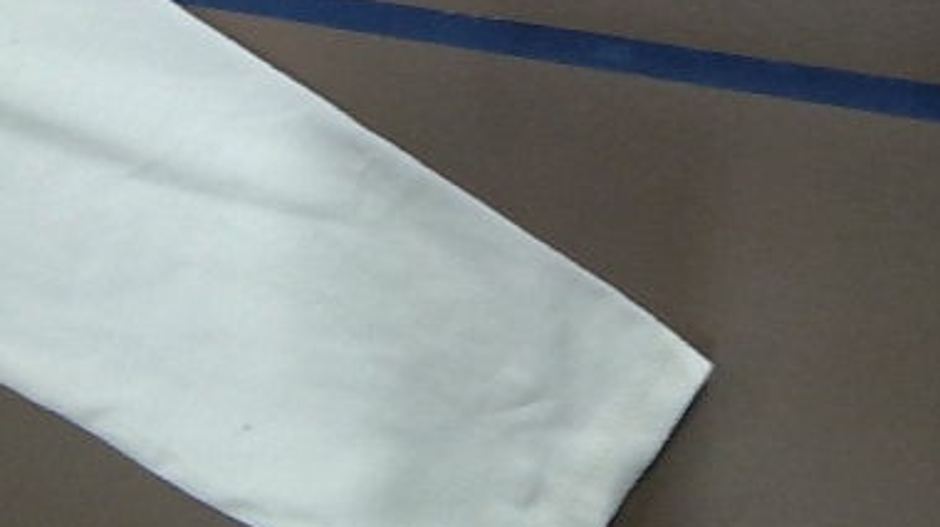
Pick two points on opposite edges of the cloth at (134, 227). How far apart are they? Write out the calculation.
Physical span ≈ 12.6 cm
Endpoints: (31, 397), (243, 52)
Span in pixels = √((243 − 31)² + (397 − 52)²) = 405 px
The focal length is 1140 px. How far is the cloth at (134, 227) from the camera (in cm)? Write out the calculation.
Depth = focal length × physical span / span in pixels = 1140 × 12.6 / 405 = 35.5 cm
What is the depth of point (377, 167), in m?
0.328
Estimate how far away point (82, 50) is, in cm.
34.4
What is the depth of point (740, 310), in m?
0.316
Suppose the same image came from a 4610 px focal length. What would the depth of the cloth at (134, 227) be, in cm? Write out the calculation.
Depth = focal length × physical span / span in pixels = 4610 × 12.6 / 405 = 143.4 cm
